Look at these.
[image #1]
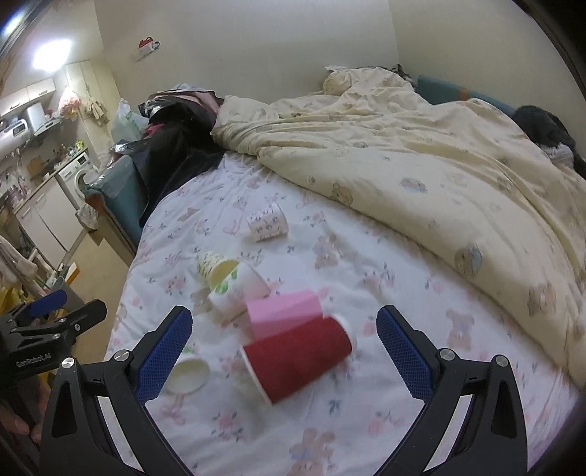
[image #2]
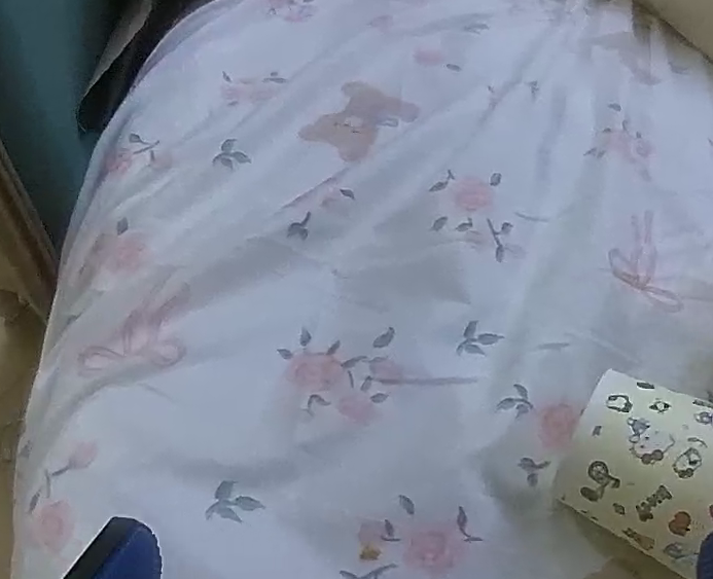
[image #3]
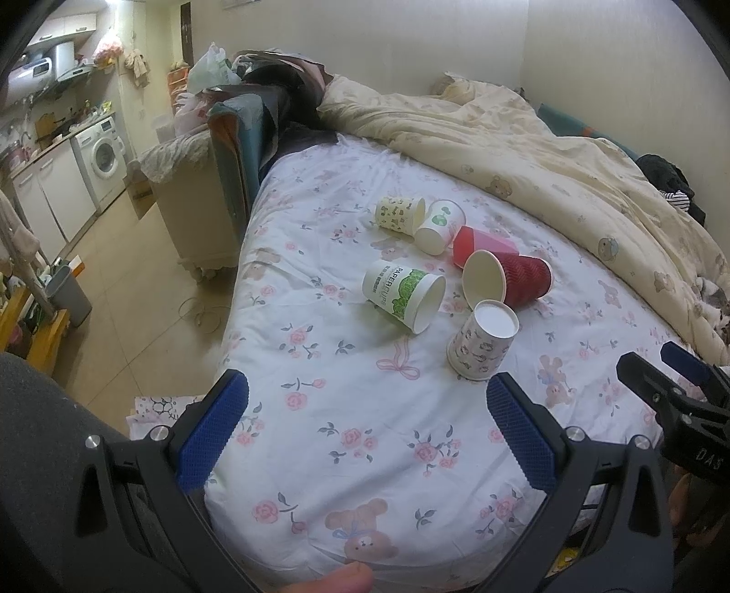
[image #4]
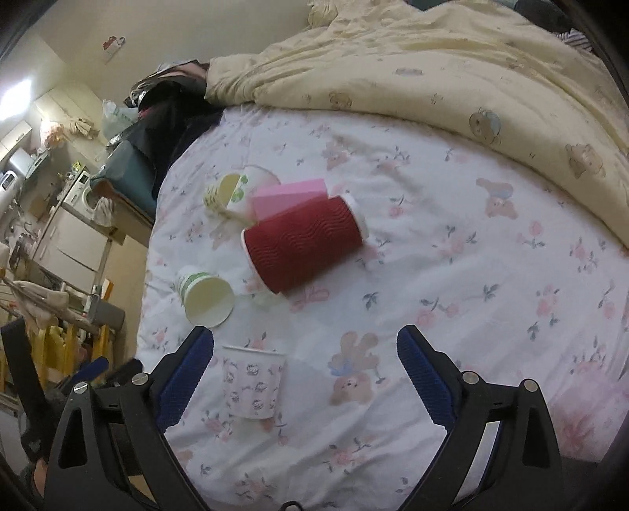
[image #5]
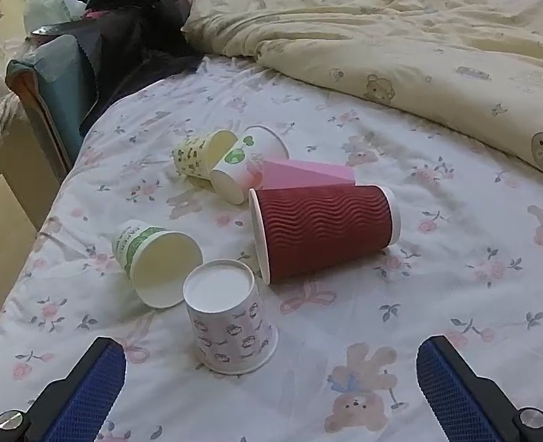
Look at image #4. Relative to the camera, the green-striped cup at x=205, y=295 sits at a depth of 288 mm.
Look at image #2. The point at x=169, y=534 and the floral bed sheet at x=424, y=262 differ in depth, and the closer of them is the point at x=169, y=534.
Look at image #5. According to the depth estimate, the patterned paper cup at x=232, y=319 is 255 mm from the camera.
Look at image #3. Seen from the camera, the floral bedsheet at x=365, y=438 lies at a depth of 233 mm.
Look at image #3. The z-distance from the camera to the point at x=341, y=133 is 916 mm.
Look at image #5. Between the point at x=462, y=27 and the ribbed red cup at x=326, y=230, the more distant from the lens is the point at x=462, y=27.
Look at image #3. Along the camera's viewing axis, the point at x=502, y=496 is 183 mm out.
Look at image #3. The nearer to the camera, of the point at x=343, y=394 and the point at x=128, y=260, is the point at x=343, y=394.
